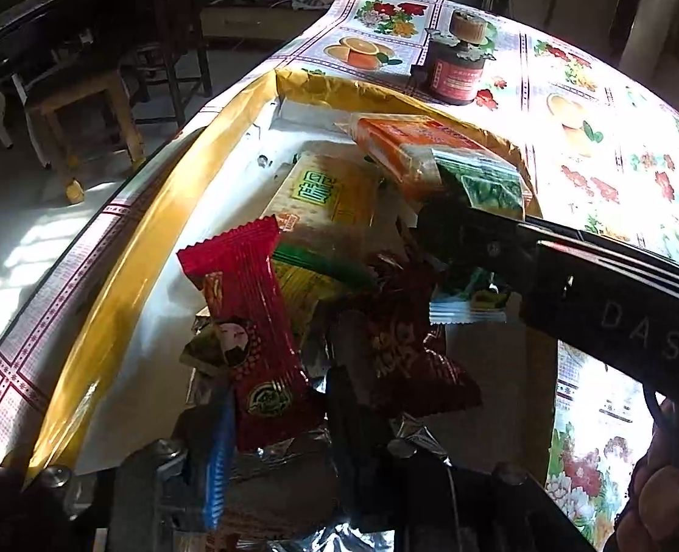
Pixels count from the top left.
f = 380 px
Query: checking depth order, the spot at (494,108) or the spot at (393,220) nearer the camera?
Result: The spot at (393,220) sits closer.
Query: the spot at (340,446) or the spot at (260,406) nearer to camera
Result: The spot at (340,446), I think.
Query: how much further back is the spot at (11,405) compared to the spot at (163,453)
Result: It's 5.7 centimetres farther away.
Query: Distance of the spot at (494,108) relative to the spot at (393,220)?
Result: Around 24.1 centimetres.
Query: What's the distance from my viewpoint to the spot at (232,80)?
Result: Somewhere near 163.7 centimetres.
